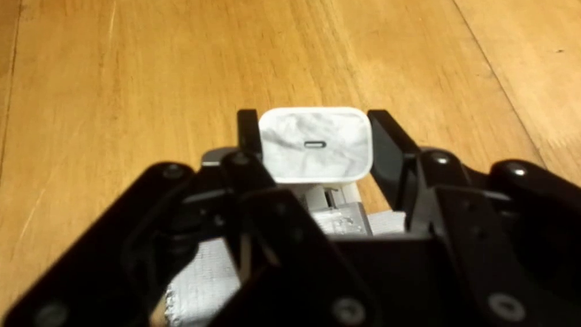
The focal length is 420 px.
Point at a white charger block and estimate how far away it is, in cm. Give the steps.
Pixel: (316, 137)
Endpoints: (315, 107), (316, 183)
Span in the image = sqrt((316 - 315)^2 + (183 - 107)^2) = 76 px
Physical span ≈ 3.0 cm
Depth = focal length * physical span / span in the image = 420 * 3.0 / 76 = 16.6 cm
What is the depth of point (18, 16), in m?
0.316
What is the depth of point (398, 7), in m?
0.292
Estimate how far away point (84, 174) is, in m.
0.249
